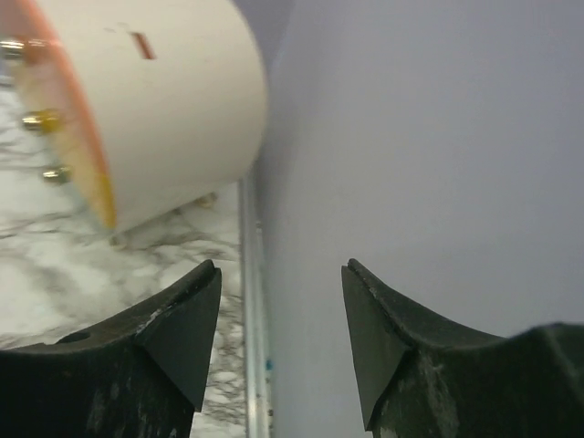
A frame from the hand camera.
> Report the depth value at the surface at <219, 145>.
approximately 34.7 centimetres
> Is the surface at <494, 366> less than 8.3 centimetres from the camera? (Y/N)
Y
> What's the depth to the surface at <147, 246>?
approximately 44.1 centimetres
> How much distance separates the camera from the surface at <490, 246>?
approximately 17.0 centimetres
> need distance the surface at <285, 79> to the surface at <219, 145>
approximately 20.0 centimetres
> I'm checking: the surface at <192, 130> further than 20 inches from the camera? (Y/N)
N
